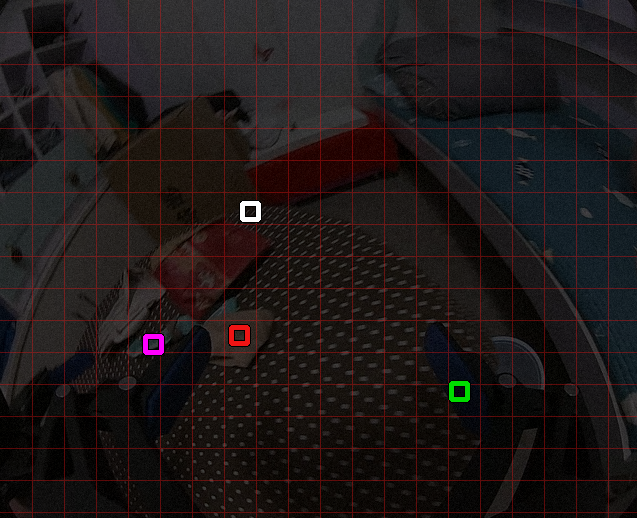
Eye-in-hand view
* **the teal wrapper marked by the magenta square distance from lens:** 24.1 cm
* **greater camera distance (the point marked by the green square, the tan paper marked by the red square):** the tan paper marked by the red square
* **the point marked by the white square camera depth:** 35.9 cm
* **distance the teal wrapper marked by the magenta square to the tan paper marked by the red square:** 12.4 cm
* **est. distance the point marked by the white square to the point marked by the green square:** 33.7 cm
